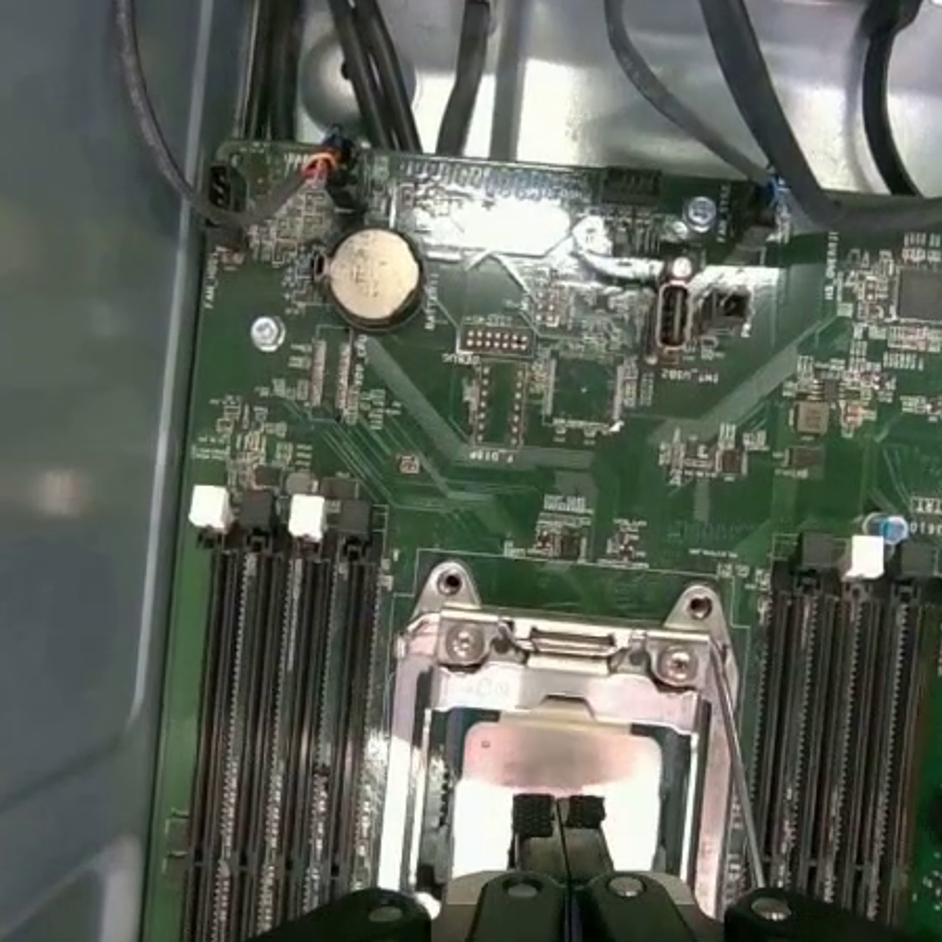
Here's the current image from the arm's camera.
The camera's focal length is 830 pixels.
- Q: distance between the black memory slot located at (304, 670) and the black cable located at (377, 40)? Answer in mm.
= 148
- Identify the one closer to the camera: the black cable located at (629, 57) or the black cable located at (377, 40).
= black cable located at (629, 57)
